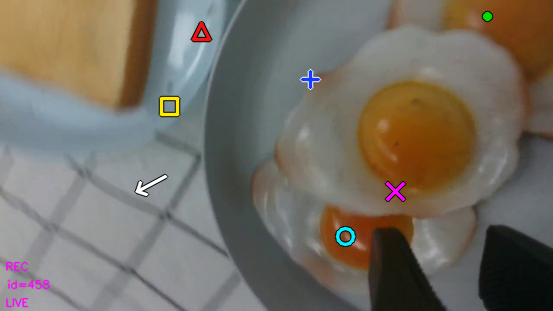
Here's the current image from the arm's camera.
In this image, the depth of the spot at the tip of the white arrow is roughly 21.5 cm.
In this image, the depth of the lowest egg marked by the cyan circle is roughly 16.1 cm.
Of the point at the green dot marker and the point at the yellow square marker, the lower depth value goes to the point at the green dot marker.
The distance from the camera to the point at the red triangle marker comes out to 18.5 cm.
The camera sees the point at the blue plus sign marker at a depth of 17.3 cm.
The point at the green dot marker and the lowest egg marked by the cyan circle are 9.7 cm apart.
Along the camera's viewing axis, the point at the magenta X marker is 15.2 cm out.
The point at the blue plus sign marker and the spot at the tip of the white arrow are 11.4 cm apart.
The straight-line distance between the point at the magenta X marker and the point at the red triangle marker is 11.5 cm.
